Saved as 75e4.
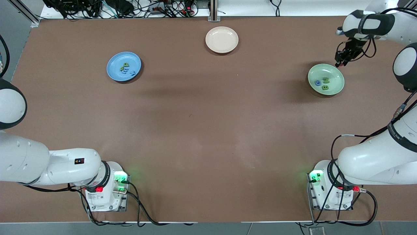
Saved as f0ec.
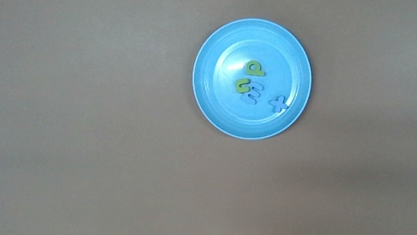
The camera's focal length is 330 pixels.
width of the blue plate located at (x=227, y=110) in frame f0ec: 20.1 cm.
